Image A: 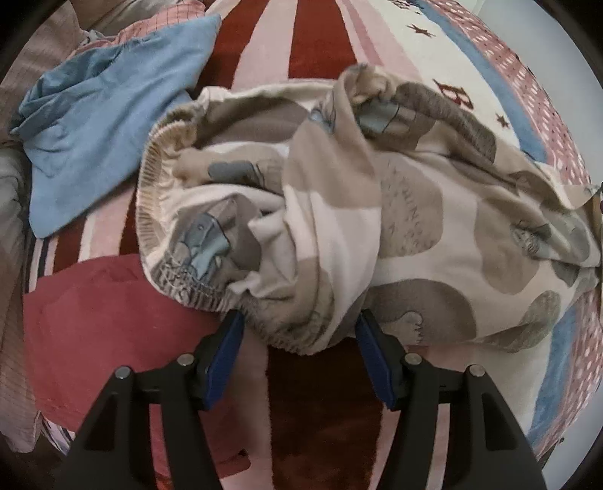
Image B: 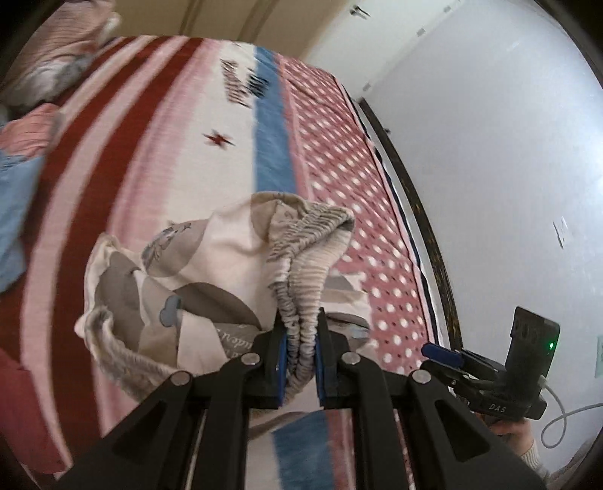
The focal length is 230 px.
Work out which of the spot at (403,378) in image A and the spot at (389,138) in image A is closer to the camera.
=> the spot at (403,378) in image A
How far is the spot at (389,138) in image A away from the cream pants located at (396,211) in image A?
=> 5.6 centimetres
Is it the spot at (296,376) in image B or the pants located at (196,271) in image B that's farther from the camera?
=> the pants located at (196,271) in image B
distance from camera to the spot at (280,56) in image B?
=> 65.9 centimetres
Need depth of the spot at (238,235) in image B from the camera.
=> 13.5 centimetres
